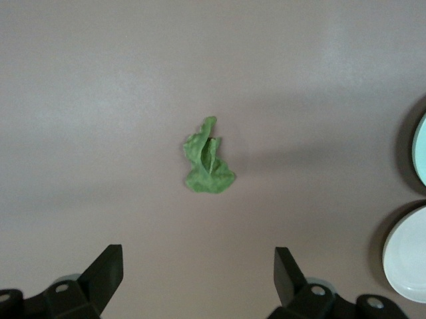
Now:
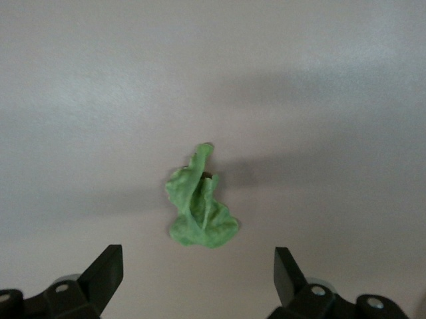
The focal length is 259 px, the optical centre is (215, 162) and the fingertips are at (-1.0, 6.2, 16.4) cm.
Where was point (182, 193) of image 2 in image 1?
[195, 148]
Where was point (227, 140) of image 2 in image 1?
[227, 115]
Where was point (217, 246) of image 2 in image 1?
[219, 192]
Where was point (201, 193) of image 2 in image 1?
[208, 150]
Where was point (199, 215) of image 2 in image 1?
[207, 165]
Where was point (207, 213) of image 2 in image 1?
[212, 163]
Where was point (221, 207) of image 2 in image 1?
[221, 162]
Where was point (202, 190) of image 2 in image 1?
[208, 148]
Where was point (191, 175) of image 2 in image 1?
[201, 137]
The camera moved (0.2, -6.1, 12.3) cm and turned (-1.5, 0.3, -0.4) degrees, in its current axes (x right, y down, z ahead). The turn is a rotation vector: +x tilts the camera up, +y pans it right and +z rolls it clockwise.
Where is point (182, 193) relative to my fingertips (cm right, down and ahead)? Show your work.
Match in image 1: (195, 148)
Lens distortion: small
Corrected for the turn = (195, 148) rotated by (1.5, -0.3, 0.4) degrees = (194, 141)
Parallax in y = 141 − 193 = -52 px
Pixels from centre = 141 − 162 = -21 px
Depth = (focal length × move down − pixels from centre × move ahead) / parallax = (259 × (-6.1) − (-21) × 12.3) / (-52) = (-1579.9 − (-258.3)) / (-52) = -1321.6 / (-52) = 25.4 cm
Right of the camera = (x − centre x) × depth / focal length = (182 − 215) × 25.4 / 259 = -3.2 cm
Down from the camera = (y − centre y) × depth / focal length = (193 − 162) × 25.4 / 259 = 3.0 cm
Offset = (right, down, depth) − fingertips = (-3.2, 3.0, 25.4) − (-1.0, 6.2, 16.4) = (-2.2, -3.2, 9.0) cm
Between the fingers? no
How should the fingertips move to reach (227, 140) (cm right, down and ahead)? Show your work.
Match in image 1: (227, 115)
Lens distortion: small
Corrected for the turn = (227, 115) rotated by (1.5, -0.3, 0.4) degrees = (226, 108)
Parallax in y = 108 − 140 = -32 px
Pixels from centre = 108 − 162 = -54 px
Depth = (focal length × move down − pixels from centre × move ahead) / parallax = (259 × (-6.1) − (-54) × 12.3) / (-32) = (-1579.9 − (-664.2)) / (-32) = -915.7 / (-32) = 28.6 cm
Right of the camera = (x − centre x) × depth / focal length = (227 − 215) × 28.6 / 259 = 1.3 cm
Down from the camera = (y − centre y) × depth / focal length = (140 − 162) × 28.6 / 259 = -2.4 cm
Offset = (right, down, depth) − fingertips = (1.3, -2.4, 28.6) − (-1.0, 6.2, 16.4) = (2.3, -8.6, 12.2) cm
Between the fingers? no
